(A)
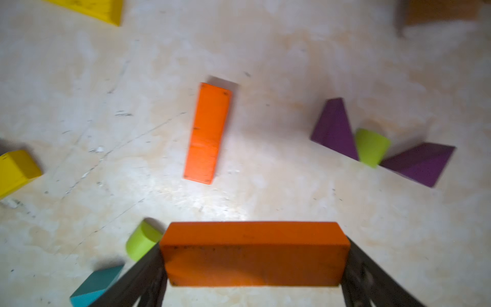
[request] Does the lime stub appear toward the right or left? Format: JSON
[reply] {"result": "right"}
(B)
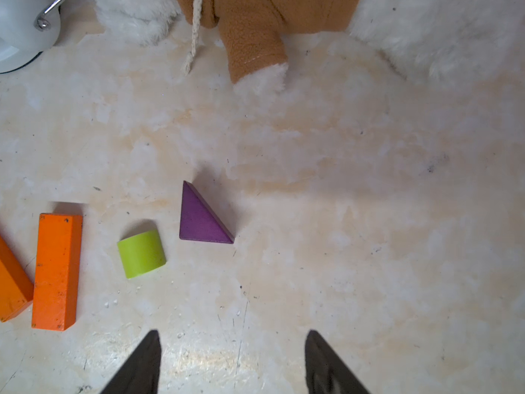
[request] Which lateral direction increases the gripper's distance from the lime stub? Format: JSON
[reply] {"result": "right"}
